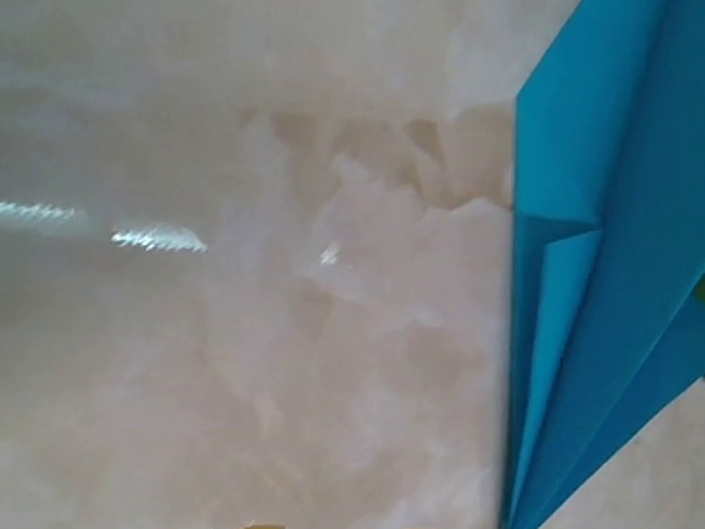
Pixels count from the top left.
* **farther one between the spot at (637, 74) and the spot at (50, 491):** the spot at (637, 74)
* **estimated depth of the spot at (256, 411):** 5.9 in
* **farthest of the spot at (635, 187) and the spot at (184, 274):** the spot at (635, 187)
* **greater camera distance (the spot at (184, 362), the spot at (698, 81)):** the spot at (698, 81)
